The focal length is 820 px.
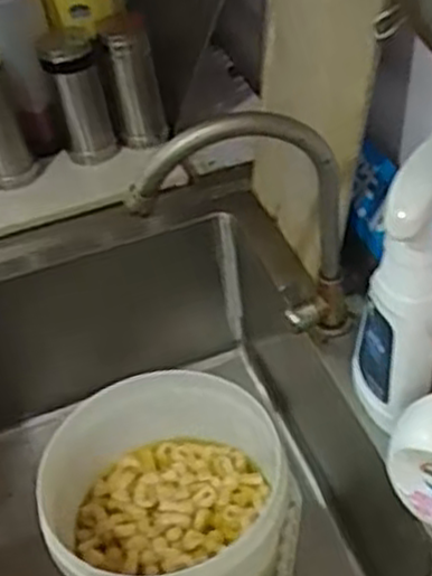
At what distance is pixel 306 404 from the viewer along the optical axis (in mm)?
1186

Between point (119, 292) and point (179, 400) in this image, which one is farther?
point (119, 292)

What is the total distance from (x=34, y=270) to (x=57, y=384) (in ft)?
0.90

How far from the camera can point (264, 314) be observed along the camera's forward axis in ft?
4.30

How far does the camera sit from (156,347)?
1350 mm

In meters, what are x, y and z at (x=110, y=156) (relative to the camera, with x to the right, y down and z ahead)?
(-0.181, -0.228, 1.450)

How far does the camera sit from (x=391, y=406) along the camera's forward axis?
0.74m

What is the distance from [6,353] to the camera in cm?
129.8

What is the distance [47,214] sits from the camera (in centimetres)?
129.0

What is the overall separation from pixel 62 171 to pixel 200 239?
1.074 ft

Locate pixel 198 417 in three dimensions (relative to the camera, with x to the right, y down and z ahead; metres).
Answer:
(-0.020, 0.154, 0.975)

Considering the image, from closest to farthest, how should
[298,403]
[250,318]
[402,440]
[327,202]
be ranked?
[402,440] → [327,202] → [298,403] → [250,318]

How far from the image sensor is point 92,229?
130.3 cm

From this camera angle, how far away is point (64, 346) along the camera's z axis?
1.32 meters

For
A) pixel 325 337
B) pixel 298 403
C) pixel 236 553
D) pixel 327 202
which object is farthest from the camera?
pixel 298 403

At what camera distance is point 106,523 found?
0.92 metres

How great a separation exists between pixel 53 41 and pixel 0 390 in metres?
0.82

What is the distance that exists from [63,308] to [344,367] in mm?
533

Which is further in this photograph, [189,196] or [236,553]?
[189,196]

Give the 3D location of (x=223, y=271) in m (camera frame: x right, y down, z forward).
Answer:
(0.012, -0.026, 1.264)

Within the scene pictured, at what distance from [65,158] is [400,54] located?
79.9 cm

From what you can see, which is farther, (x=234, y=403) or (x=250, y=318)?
(x=250, y=318)

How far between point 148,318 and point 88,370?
6.07 inches
